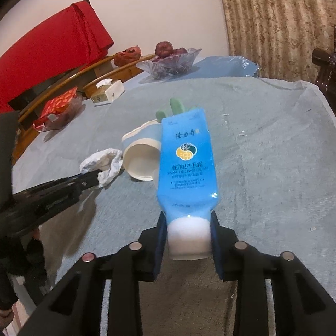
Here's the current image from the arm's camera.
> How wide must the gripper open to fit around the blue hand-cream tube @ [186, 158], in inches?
The blue hand-cream tube @ [186, 158]: about 1.8 in.
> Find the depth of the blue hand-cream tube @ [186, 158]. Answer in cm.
The depth is 13.1 cm.
